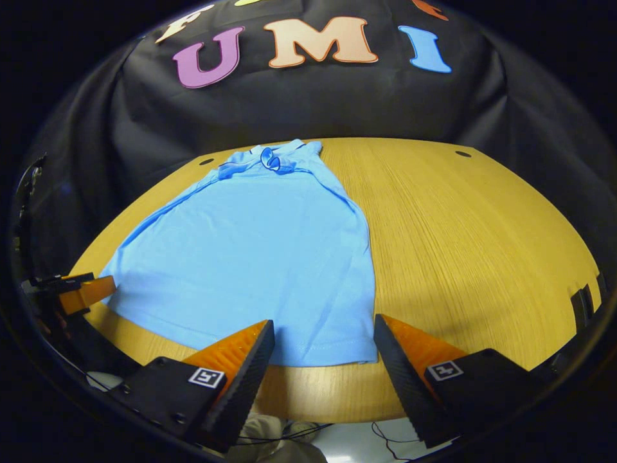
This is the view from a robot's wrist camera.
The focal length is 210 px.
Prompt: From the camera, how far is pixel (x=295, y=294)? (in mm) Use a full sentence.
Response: Relative to the camera, pixel (x=295, y=294) sits at a depth of 176 millimeters.

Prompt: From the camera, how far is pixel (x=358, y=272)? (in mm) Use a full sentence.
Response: Relative to the camera, pixel (x=358, y=272) sits at a depth of 186 millimeters.

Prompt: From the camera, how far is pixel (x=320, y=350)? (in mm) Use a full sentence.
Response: Relative to the camera, pixel (x=320, y=350) sits at a depth of 131 millimeters.

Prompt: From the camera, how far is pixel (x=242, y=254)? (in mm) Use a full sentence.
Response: Relative to the camera, pixel (x=242, y=254) sits at a depth of 224 millimeters.

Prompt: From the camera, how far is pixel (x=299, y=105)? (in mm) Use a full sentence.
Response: Relative to the camera, pixel (x=299, y=105) sits at a depth of 581 millimeters.

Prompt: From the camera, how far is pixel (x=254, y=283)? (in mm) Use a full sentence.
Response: Relative to the camera, pixel (x=254, y=283) sits at a depth of 190 millimeters.

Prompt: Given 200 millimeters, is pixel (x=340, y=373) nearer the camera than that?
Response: yes

